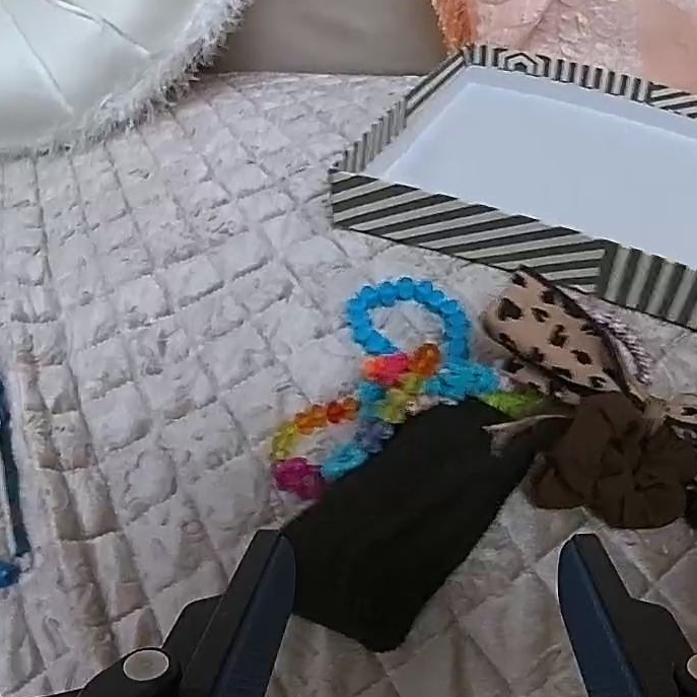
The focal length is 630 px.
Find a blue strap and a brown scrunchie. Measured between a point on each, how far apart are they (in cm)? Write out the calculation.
Blue strap: at (5, 571), depth ≈ 19.7 cm
Brown scrunchie: at (620, 462), depth ≈ 21.4 cm
Offset across the image ≈ 23.6 cm
Depth offset = 21.4 - 19.7 = 1.7 cm
Distance = √(offset across the image² + depth offset²) = √(23.6² + 1.7²) = 23.7 cm
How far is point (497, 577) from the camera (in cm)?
21.0
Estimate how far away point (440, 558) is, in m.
0.189
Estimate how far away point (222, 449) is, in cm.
24.4
